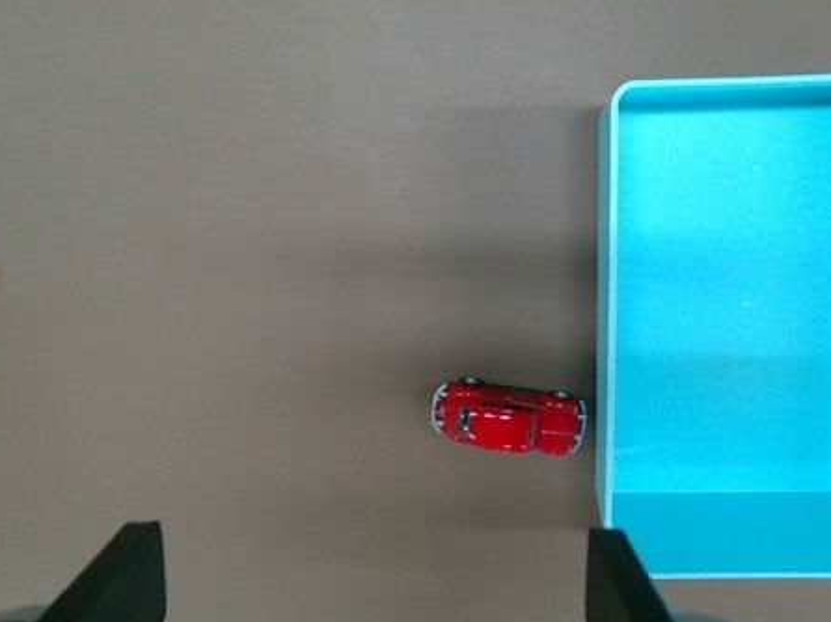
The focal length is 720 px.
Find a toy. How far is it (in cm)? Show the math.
Position in the image: (509, 418)
Endpoints: (433, 407), (586, 431)
Apparent size = √((586 − 433)² + (431 − 407)²) = 155 px
Real size ≈ 11.4 cm
Depth = focal length × real size / apparent size = 720 × 11.4 / 155 = 53.0 cm
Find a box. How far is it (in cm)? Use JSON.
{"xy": [761, 302], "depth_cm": 52.9}
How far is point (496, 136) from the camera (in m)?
0.517
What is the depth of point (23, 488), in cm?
60.5
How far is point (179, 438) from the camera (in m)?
0.585
